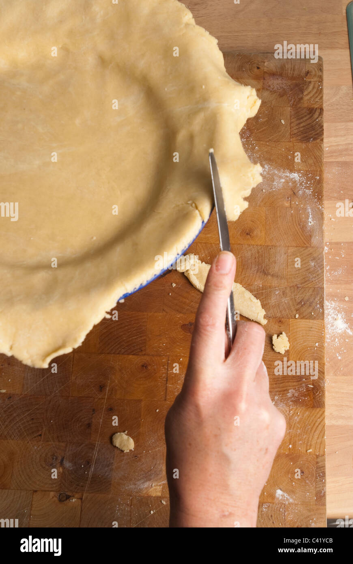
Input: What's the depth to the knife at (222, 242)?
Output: 14.3 inches.
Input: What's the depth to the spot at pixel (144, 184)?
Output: 14.7 inches.
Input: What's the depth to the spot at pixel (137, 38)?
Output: 15.4 inches.
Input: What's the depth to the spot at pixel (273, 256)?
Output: 20.3 inches.
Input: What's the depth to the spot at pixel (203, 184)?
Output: 14.1 inches.
